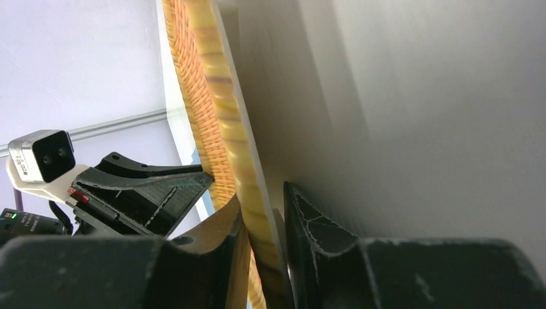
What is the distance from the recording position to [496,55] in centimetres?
5.1

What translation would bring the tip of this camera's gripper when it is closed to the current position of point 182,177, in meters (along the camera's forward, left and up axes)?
(0.113, 0.082, -0.004)

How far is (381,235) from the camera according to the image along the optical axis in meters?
0.096

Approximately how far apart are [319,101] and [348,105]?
0.017 meters

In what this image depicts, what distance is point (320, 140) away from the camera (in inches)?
4.43

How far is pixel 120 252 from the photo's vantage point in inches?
1.32

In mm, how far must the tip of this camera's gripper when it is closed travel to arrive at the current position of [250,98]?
56

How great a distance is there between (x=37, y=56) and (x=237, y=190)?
0.560 metres

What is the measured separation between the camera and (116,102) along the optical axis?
74.8 cm

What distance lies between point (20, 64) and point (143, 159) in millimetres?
473

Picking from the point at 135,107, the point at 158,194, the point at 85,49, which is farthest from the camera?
the point at 135,107

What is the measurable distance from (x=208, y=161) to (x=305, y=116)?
160 millimetres

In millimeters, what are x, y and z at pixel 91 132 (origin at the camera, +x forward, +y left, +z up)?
(862, 561, 71)

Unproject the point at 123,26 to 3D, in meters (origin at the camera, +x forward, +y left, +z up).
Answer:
(0.460, 0.247, 0.216)

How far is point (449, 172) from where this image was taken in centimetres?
6.6

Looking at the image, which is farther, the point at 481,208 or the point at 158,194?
the point at 158,194

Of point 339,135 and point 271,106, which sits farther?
point 271,106

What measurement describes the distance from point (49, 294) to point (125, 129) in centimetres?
99.3

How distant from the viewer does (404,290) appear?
3.1cm

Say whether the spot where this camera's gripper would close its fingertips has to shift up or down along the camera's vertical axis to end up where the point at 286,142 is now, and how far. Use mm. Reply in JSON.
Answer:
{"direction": "up", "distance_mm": 23}

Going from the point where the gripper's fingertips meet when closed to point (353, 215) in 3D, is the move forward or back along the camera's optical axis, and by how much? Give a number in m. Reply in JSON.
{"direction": "back", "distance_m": 0.042}

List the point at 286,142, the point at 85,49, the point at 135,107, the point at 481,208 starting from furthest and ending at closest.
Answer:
the point at 135,107
the point at 85,49
the point at 286,142
the point at 481,208

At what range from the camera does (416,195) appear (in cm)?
7.6

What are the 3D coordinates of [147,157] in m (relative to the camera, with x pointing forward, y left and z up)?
(0.919, 0.410, -0.006)

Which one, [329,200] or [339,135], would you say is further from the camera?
[329,200]

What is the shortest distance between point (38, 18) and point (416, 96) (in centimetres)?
51.5

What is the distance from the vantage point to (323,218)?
9.4 cm
